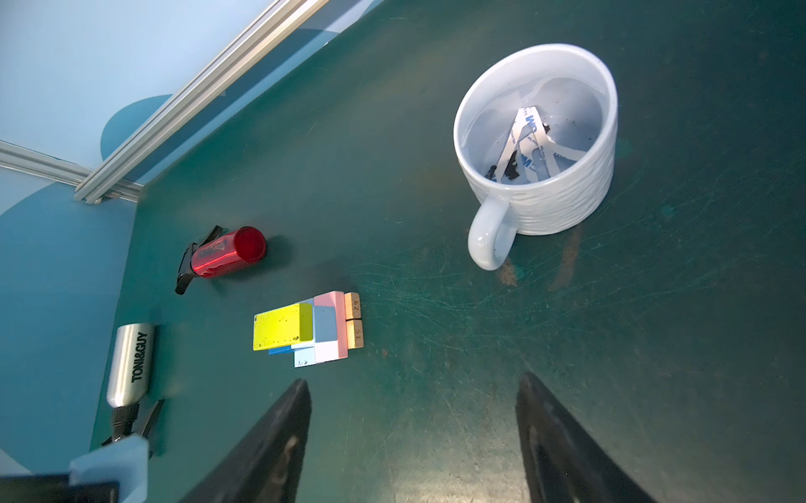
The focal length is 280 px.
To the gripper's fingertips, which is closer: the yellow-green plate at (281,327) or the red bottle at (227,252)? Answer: yellow-green plate
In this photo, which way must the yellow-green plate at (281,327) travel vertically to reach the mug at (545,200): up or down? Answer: up
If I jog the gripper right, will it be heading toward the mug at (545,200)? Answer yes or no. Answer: yes
